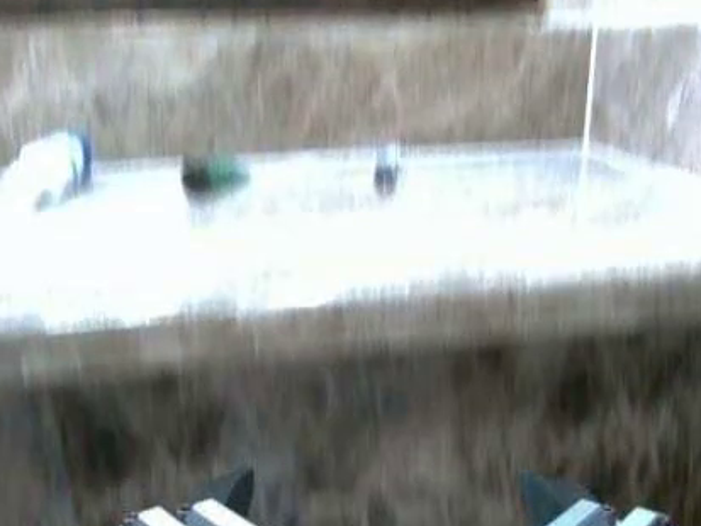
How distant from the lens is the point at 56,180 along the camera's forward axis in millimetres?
554

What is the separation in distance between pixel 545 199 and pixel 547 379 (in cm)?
17.7

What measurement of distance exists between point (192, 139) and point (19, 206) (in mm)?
211

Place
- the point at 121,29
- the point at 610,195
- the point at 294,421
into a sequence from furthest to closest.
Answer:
1. the point at 121,29
2. the point at 610,195
3. the point at 294,421

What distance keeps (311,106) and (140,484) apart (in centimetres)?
42.1

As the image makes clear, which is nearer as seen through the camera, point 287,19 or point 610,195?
point 610,195

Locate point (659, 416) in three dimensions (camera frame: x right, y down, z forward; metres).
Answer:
(0.228, 0.085, 0.400)

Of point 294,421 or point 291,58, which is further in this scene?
point 291,58

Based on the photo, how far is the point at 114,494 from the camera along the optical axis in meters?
0.361

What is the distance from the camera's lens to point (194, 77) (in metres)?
0.665

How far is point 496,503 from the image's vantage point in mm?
400

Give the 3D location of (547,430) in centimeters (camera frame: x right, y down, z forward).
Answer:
(14.2, 9.1, 39.3)

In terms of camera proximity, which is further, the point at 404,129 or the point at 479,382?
the point at 404,129

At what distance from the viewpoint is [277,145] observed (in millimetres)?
690

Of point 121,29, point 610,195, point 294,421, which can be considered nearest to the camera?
point 294,421

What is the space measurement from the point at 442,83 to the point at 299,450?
44.6cm

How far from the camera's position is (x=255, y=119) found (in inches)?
26.82

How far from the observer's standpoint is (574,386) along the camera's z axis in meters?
0.386

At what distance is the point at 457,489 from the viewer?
15.47 inches

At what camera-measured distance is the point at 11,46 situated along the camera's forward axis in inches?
25.06

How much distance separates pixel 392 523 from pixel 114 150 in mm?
483

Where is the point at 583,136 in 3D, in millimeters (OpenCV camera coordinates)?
(306, -124, 730)
